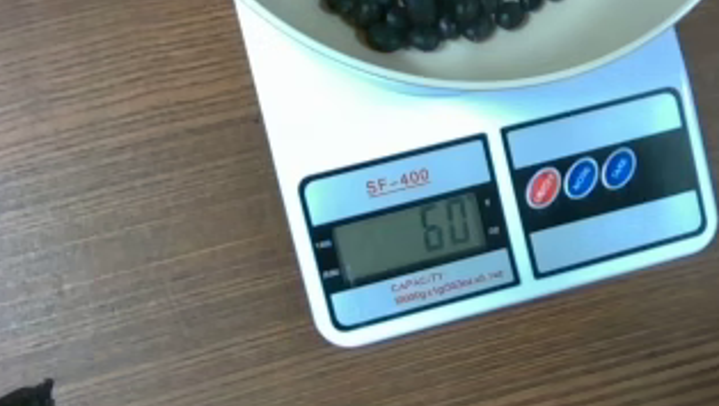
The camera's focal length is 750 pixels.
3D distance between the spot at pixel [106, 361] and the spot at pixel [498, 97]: 16.9 cm
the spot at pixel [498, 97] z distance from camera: 25.8 cm
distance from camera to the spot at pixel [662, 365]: 27.9 cm
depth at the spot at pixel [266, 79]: 25.8 cm
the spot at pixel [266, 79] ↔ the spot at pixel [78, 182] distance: 8.1 cm
